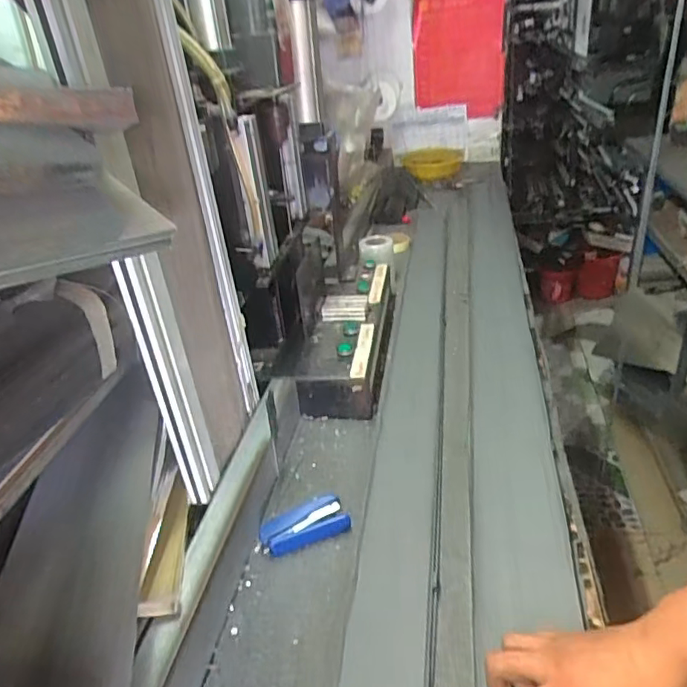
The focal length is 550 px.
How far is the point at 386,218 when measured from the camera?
1722mm

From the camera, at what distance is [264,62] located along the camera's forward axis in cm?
84.9

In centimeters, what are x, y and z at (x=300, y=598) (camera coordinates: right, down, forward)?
(-4.8, 28.5, 61.4)

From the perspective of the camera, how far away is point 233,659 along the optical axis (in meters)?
0.562

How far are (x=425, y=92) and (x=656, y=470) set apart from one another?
61.63 inches

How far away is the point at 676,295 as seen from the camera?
181.8 centimetres

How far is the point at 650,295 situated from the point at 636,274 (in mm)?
94

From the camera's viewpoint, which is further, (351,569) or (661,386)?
(661,386)

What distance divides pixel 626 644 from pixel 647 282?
1737 millimetres

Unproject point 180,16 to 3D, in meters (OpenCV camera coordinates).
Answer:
(-0.213, -0.426, 0.717)

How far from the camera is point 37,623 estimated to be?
1.450 ft

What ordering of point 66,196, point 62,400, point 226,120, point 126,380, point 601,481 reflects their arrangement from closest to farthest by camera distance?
point 66,196 < point 62,400 < point 126,380 < point 226,120 < point 601,481

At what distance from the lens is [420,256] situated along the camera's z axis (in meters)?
1.520

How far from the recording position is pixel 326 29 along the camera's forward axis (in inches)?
63.76

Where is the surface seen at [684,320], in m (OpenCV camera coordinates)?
(0.856, -0.057, 1.381)

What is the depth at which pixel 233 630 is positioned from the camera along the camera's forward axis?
59.0 centimetres

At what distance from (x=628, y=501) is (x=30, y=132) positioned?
194.5 cm

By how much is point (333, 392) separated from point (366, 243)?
529mm

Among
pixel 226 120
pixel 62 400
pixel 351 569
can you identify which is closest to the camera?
pixel 62 400

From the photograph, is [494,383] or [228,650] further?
[494,383]

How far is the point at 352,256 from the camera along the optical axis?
145.9 centimetres

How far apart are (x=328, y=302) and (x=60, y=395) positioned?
0.623 m

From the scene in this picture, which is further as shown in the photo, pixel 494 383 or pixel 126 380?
pixel 494 383
